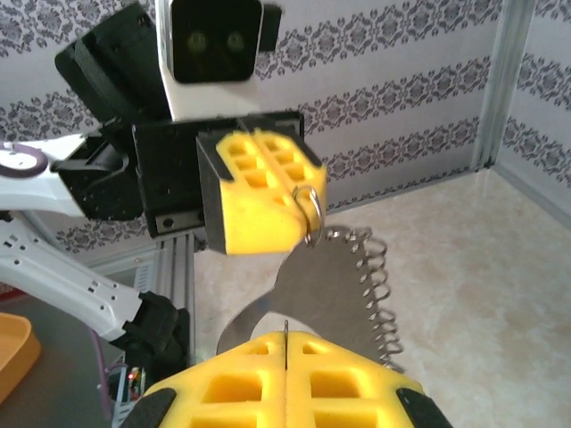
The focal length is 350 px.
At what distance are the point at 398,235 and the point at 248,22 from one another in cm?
60.6

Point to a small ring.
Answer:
(310, 213)

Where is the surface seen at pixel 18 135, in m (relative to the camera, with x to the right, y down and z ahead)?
(-0.473, -0.146, 0.613)

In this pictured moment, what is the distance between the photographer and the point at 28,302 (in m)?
0.74

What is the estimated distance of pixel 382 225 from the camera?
733 mm

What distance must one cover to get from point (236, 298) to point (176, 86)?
1.742ft

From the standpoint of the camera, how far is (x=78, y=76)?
0.23 meters

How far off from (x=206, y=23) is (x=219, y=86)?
34 mm

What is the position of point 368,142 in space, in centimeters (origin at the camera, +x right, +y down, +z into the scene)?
(18.4, -16.8, 77.7)

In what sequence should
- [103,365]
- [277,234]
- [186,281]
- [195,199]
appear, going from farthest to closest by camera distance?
[186,281], [103,365], [195,199], [277,234]

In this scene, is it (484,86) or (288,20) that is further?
(484,86)

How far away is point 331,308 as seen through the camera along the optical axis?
145 mm

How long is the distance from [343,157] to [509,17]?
0.40 m

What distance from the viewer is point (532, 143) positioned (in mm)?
724

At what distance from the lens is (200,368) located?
0.234 feet

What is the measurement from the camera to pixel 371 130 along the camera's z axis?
2.497 feet

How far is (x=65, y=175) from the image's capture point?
266 millimetres

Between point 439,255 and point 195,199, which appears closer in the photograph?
point 195,199
